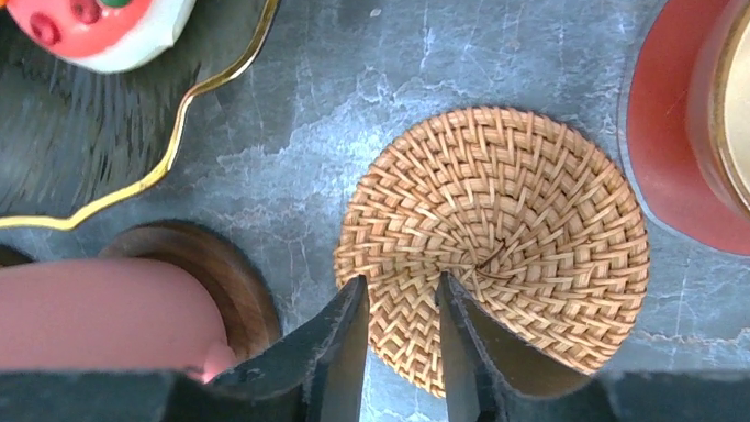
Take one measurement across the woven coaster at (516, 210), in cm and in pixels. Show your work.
True size ≈ 9.9 cm
Opposite edges: (334, 268), (645, 225)
Size in pixels = √((645 − 334)² + (268 − 225)²) = 314 px
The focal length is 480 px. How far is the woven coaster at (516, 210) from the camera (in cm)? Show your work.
Depth = focal length × true size ÷ size in pixels = 480 × 9.9 ÷ 314 = 15.1 cm
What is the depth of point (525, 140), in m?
0.140
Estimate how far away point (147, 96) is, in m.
0.149
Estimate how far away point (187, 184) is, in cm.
17.9
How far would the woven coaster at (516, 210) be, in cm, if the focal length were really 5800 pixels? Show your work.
Depth = focal length × true size ÷ size in pixels = 5800 × 9.9 ÷ 314 = 182.9 cm
